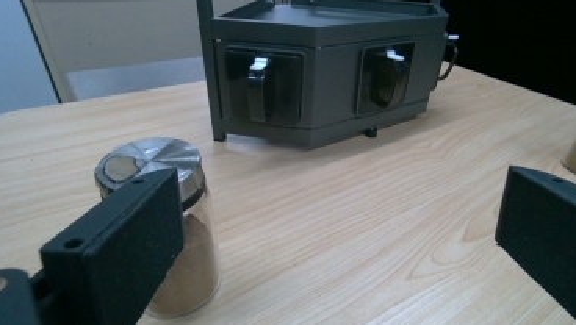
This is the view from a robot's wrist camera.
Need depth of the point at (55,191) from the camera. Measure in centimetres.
32.0 centimetres.
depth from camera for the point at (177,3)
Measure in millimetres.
1535 millimetres.
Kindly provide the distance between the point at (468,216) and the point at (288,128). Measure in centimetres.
20.0 centimetres.
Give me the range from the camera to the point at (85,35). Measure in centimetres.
136.8 centimetres.
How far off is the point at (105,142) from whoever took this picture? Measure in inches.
15.7 inches.
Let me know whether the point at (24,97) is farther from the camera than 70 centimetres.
Yes.
